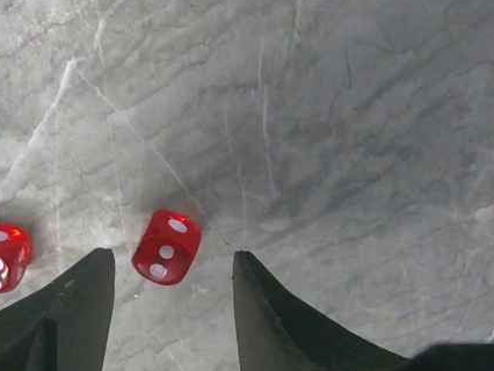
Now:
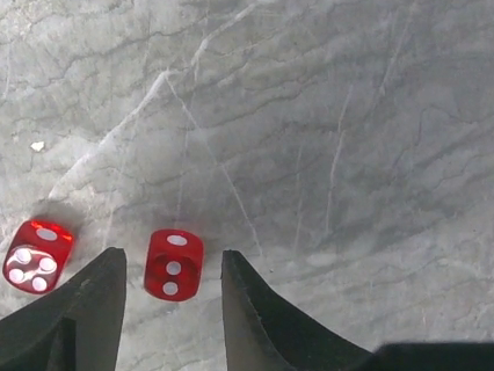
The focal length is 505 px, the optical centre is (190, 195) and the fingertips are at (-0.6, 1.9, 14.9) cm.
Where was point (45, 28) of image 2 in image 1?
out of view
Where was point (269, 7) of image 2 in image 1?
out of view
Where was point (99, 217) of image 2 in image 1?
[47, 212]
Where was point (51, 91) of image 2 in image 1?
out of view
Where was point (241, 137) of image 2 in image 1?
[162, 111]
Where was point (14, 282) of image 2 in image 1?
out of view
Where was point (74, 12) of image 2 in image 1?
out of view
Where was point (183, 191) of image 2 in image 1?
[119, 175]
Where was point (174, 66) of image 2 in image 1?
[78, 53]
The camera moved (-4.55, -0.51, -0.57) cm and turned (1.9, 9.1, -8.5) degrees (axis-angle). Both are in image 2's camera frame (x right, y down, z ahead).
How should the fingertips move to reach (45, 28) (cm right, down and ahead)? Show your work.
Match in image 1: out of view, so can't triangulate
Estimated depth ~ 14.6 cm
Right of the camera = (x - centre x) * depth / focal length = (45 - 190) * 14.6 / 505 = -4.2 cm
Down from the camera = (y - centre y) * depth / focal length = (28 - 195) * 14.6 / 505 = -4.8 cm
From the fingertips = (right, down, depth) - fingertips = (-4.2, -4.8, 14.6) - (-0.6, 1.9, 14.9) = (-3.6, -6.7, -0.3) cm
Would the fingertips close on that exact spot? no
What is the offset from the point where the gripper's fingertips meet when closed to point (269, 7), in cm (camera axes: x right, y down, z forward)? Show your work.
Match in image 1: out of view, so can't triangulate
Estimated depth ~ 14.5 cm
Right of the camera = (x - centre x) * depth / focal length = (269 - 190) * 14.5 / 505 = 2.3 cm
Down from the camera = (y - centre y) * depth / focal length = (7 - 195) * 14.5 / 505 = -5.4 cm
From the fingertips = (right, down, depth) - fingertips = (2.3, -5.4, 14.5) - (-0.6, 1.9, 14.9) = (2.9, -7.3, -0.4) cm
Would the fingertips close on that exact spot? no
